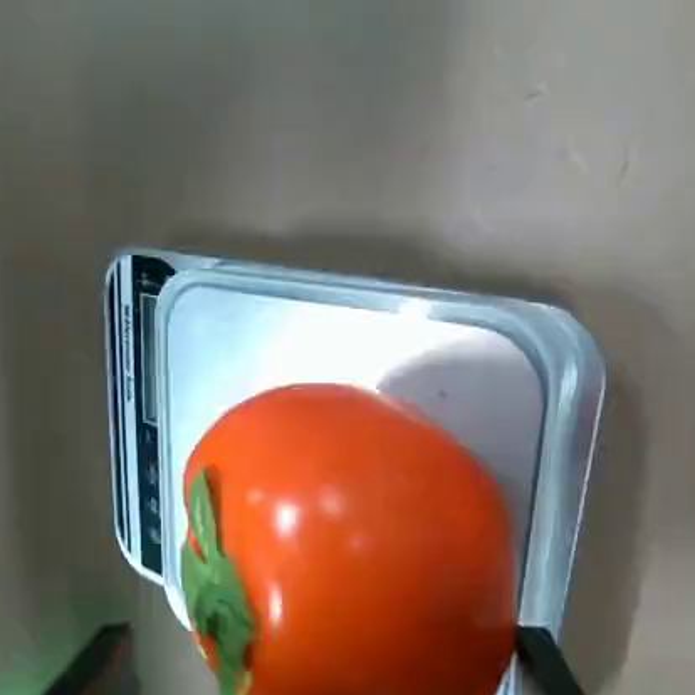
Q1. How far should the fingers shift up or down, in the wrist frame, to be in line with the tomato at [350, 580]? Report lengths in inches. Reply in plain English.
A1. 1.0 in up in the tool frame.

Q2. What's the horizontal offset of the tomato at [350, 580] from the tool tip in this view? Report lengths in inches. Reply in plain English.
A2. It comes to 0.2 in right.

